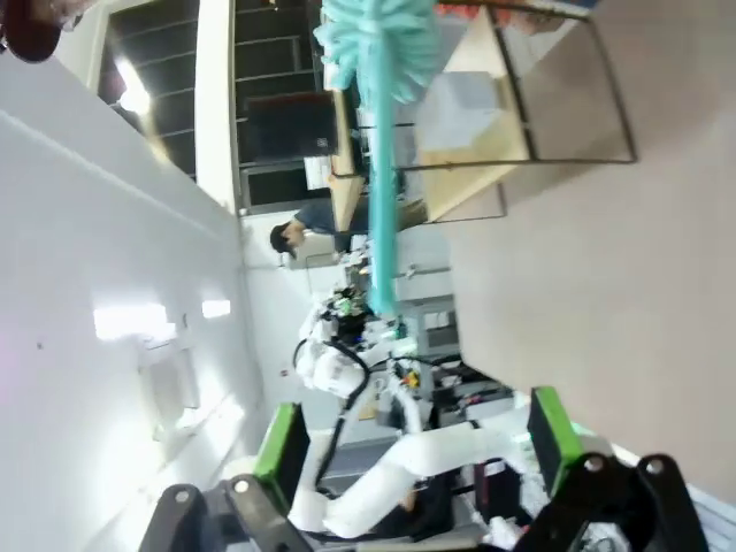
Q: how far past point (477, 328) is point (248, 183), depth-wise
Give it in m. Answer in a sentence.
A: The camera's distance to point (248, 183) is greater than its distance to point (477, 328) by 5.37 meters.
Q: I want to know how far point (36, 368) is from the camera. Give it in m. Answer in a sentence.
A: The range from the camera to point (36, 368) is 1.62 meters.
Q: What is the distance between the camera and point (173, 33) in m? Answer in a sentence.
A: The camera depth at point (173, 33) is 4.91 meters.
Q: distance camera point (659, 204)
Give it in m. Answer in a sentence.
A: From the lens, point (659, 204) is about 0.39 meters away.
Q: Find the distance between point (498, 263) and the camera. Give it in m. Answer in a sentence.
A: From the look of it, point (498, 263) is 0.93 meters from the camera.
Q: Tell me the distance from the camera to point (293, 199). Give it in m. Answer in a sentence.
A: From where the picture was taken, point (293, 199) is about 6.59 meters away.
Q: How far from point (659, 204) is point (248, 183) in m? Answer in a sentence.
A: The direct distance between point (248, 183) and point (659, 204) works out to 6.67 meters.
